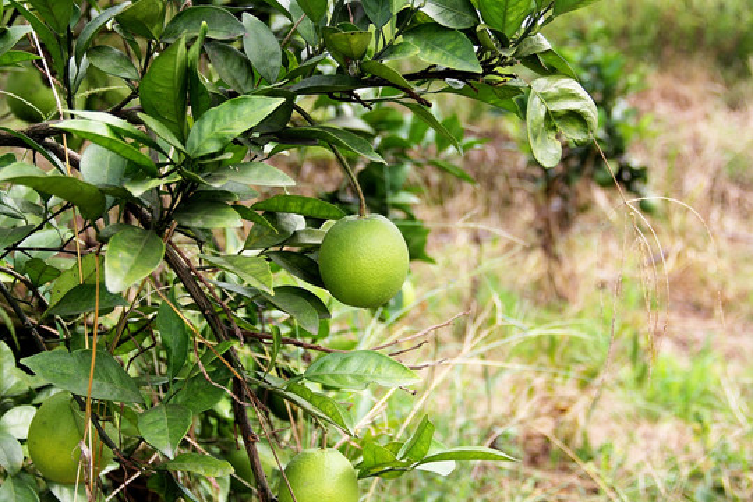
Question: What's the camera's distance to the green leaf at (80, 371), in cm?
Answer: 89.4 cm

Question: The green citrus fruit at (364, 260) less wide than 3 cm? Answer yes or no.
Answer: No

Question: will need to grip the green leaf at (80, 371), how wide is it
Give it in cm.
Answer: 3.4 cm

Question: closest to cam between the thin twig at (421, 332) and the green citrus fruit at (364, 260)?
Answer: The green citrus fruit

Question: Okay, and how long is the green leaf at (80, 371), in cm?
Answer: 9.0 cm

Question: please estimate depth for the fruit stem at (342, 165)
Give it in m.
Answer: 0.955 m

